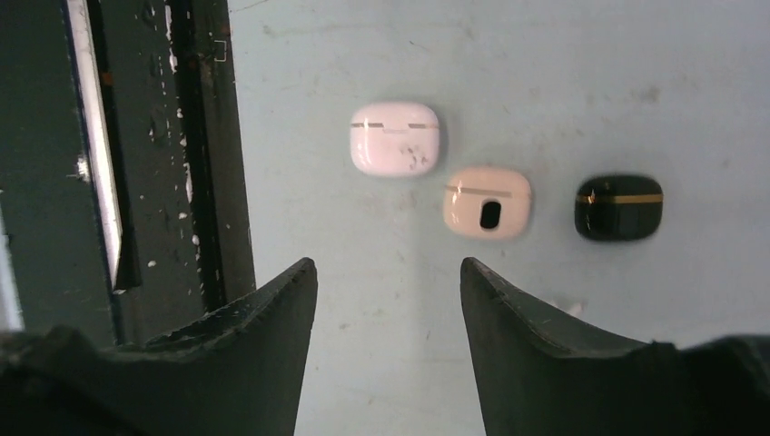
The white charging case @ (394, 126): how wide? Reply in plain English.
My estimate is 5.2 centimetres.
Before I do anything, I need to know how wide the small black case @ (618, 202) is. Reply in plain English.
Around 5.2 centimetres across.
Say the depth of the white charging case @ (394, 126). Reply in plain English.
It's roughly 22.6 centimetres from the lens.
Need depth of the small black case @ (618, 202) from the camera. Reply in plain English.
Roughly 23.7 centimetres.
